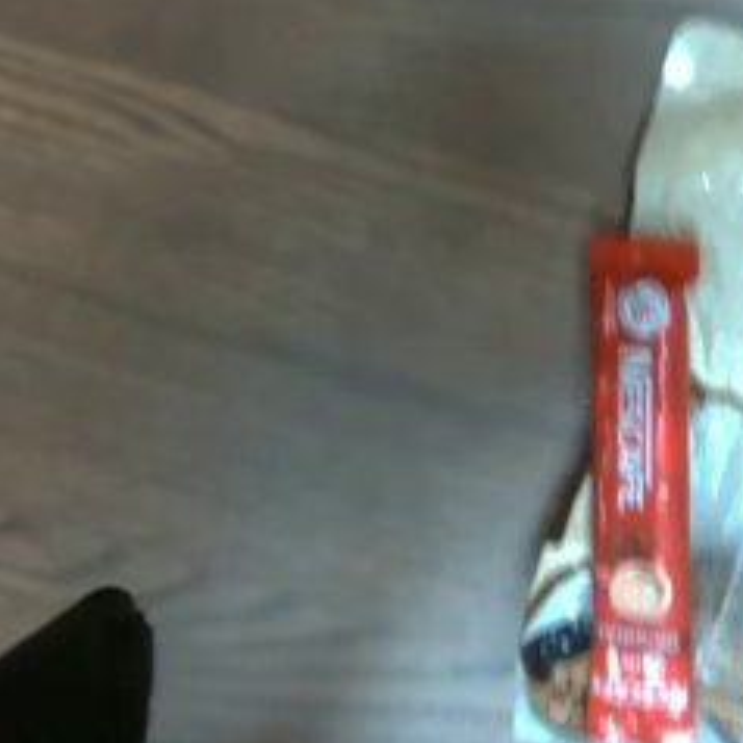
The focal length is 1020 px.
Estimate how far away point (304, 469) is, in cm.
34.1
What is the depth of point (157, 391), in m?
0.340
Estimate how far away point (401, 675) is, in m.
0.356
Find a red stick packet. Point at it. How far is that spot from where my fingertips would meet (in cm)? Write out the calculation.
Where the fingertips would meet: at (484, 646), depth ≈ 9.5 cm
Red stick packet: at (638, 716), depth ≈ 30.9 cm
Ahead = object depth - fingertip depth = 30.9 - 9.5 = 21.4 cm
Right of the fingertips ≈ 4.5 cm
Down from the fingertips ≈ 9.8 cm
Straight-line distance = √(ahead² + right² + down²) = √(21.4² + 4.5² + 9.8²) = 24.0 cm
